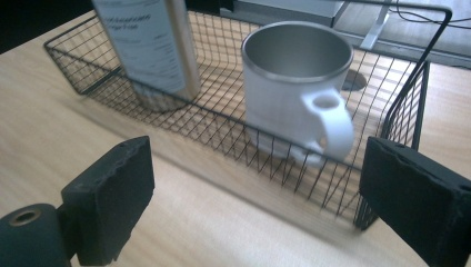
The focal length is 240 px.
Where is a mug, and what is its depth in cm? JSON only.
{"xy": [297, 53], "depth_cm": 23.4}
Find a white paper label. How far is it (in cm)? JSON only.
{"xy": [136, 20], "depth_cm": 21.3}
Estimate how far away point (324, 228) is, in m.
0.20
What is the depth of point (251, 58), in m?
0.21
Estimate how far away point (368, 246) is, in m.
0.19
